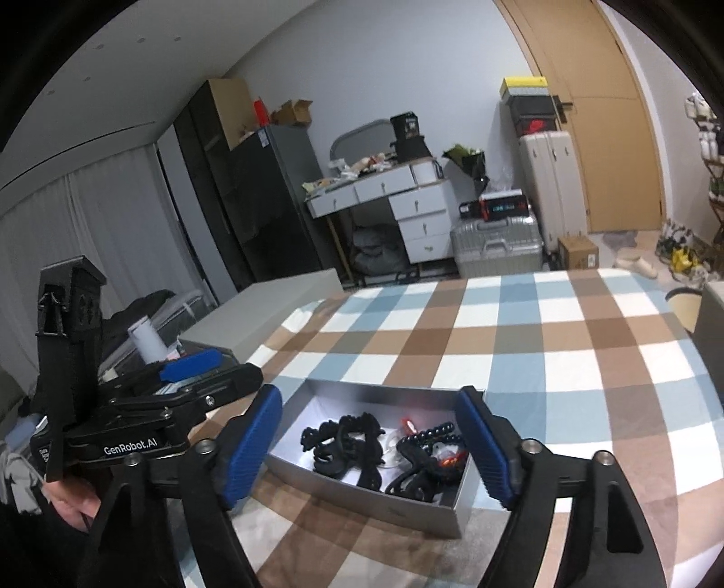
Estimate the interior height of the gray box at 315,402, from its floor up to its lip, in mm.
62 millimetres
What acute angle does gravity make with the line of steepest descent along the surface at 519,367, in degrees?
90°
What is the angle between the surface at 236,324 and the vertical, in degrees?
88°
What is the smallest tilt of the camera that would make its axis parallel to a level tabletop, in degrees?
20°
